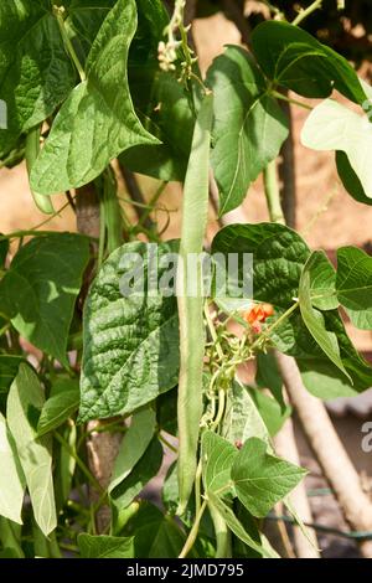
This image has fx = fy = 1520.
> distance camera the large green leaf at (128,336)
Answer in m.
about 0.904 metres
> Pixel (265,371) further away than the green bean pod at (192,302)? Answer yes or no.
yes
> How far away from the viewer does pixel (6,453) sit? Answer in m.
about 0.938 metres
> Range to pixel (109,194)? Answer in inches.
about 39.2 inches
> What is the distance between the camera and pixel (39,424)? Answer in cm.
about 94.5 centimetres
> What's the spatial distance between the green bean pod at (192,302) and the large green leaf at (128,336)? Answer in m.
about 0.057 metres
